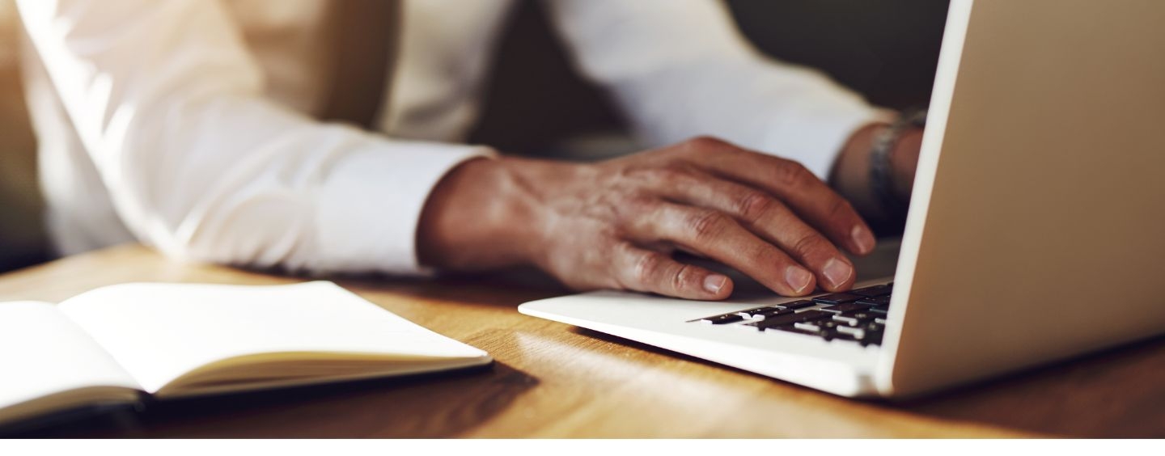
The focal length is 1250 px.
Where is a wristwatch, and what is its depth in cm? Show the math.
Position in the image: (887, 166)
Edge pixels: (886, 221), (904, 111)
Size in pixels = √((904 - 886)² + (221 - 111)²) = 111 px
True size ≈ 6.2 cm
Distance = focal length × true size / size in pixels = 1250 × 6.2 / 111 = 69.8 cm
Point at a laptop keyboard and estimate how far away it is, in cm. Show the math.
Position in the image: (820, 317)
Edge pixels: (692, 321), (888, 310)
Size in pixels = √((888 - 692)² + (321 - 310)²) = 196 px
True size ≈ 7.4 cm
Distance = focal length × true size / size in pixels = 1250 × 7.4 / 196 = 47.2 cm
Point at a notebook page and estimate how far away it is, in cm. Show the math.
Position in the image: (241, 327)
Edge pixels: (60, 306), (486, 355)
Size in pixels = √((486 - 60)² + (355 - 306)²) = 429 px
True size ≈ 16.3 cm
Distance = focal length × true size / size in pixels = 1250 × 16.3 / 429 = 47.5 cm
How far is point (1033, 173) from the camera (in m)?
0.411
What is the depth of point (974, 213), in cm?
39.9
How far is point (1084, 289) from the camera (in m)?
0.443
